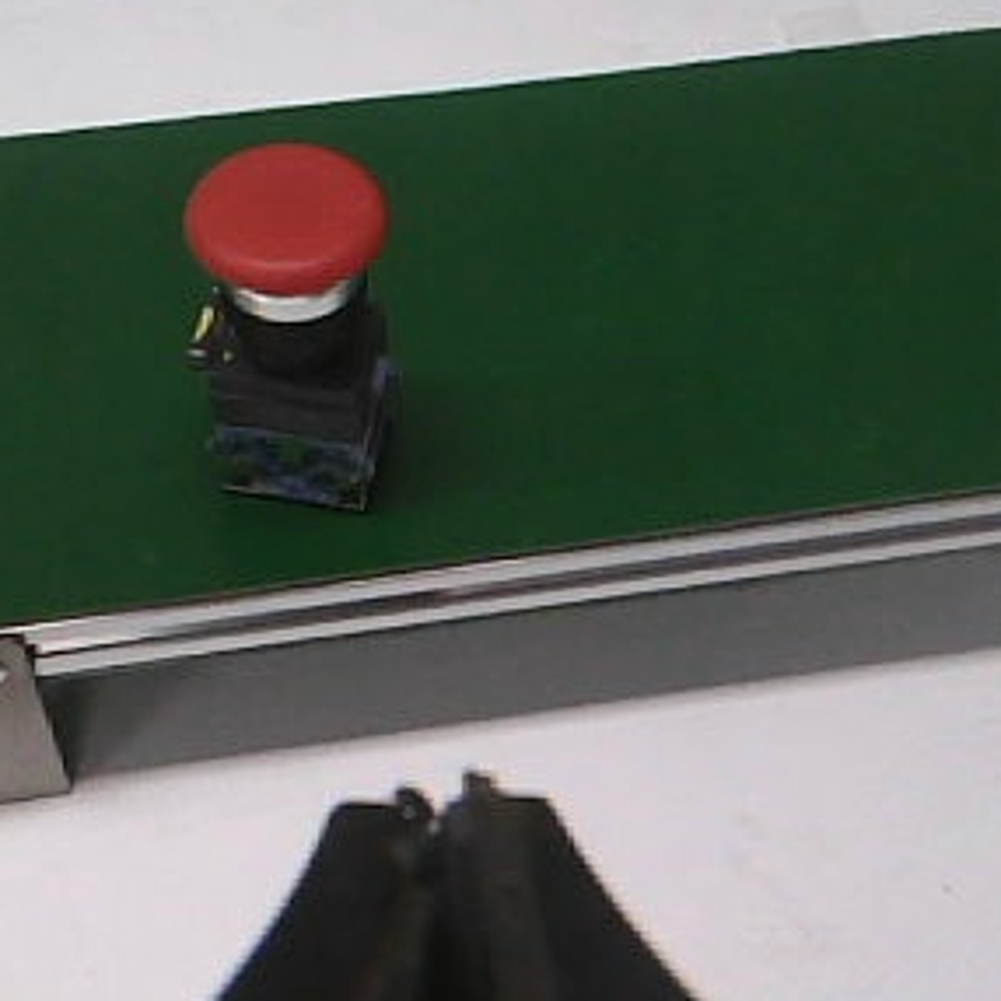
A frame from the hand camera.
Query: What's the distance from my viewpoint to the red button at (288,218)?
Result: 31.8cm
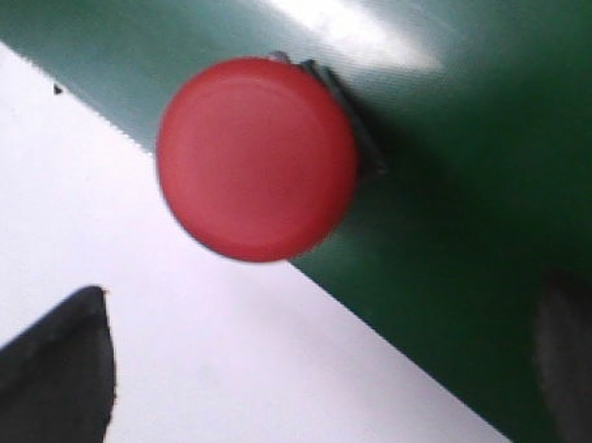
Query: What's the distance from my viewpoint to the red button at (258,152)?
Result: 9.7cm
